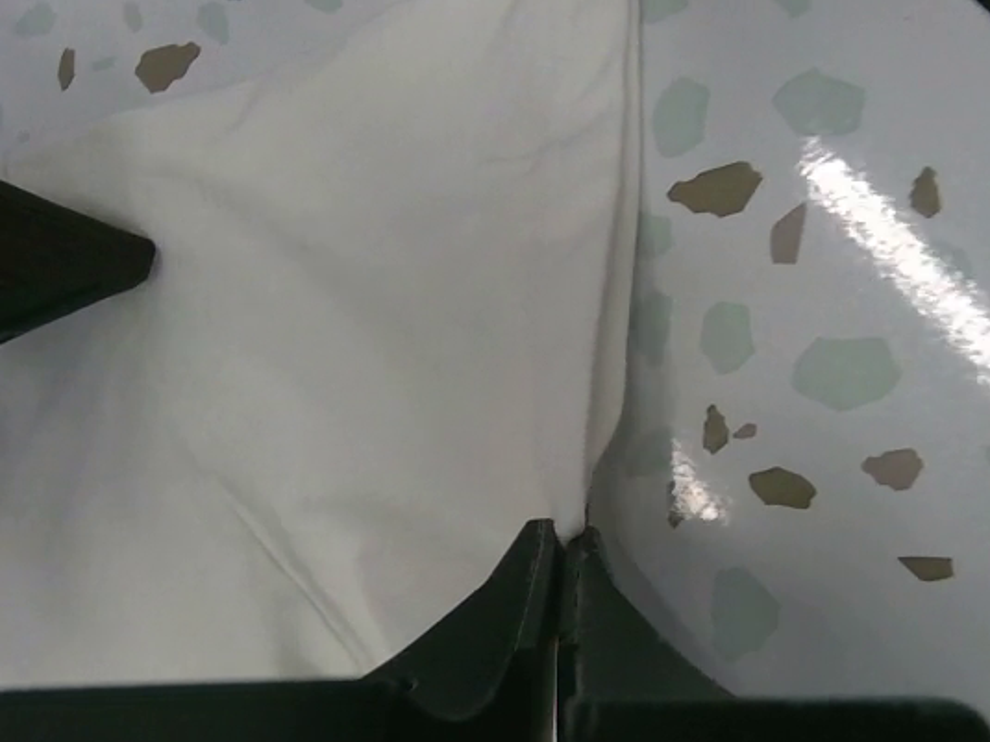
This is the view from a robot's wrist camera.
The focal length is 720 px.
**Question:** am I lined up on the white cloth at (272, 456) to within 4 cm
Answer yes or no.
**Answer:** No

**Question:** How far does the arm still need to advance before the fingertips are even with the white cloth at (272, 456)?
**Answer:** 1.8 in along the approach axis.

